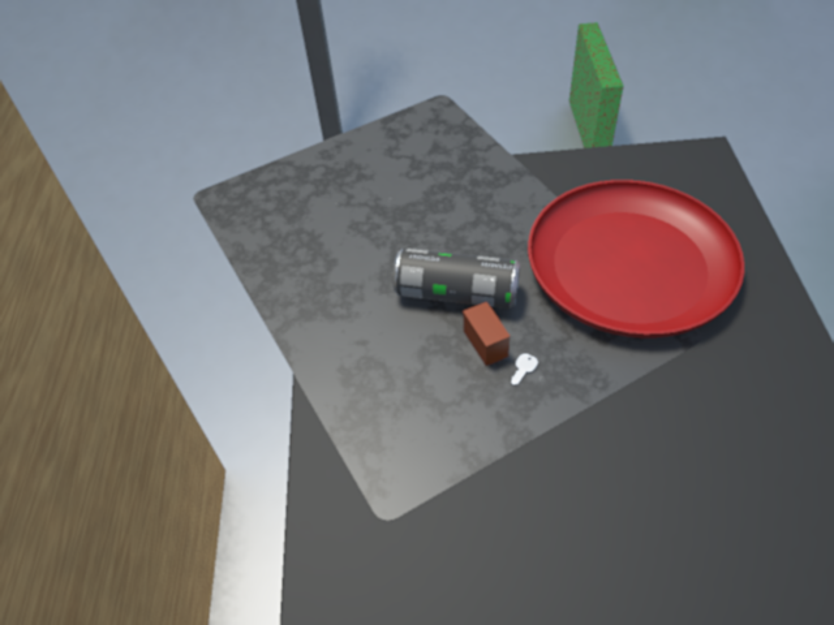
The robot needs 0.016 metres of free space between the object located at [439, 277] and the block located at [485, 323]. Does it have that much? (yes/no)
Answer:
no
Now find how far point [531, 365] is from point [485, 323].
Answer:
0.064 metres
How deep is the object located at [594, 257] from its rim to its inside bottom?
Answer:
0.024 metres
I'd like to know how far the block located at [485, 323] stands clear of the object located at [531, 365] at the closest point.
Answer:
0.011 metres
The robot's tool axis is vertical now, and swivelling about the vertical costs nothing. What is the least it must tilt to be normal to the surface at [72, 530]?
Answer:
90°
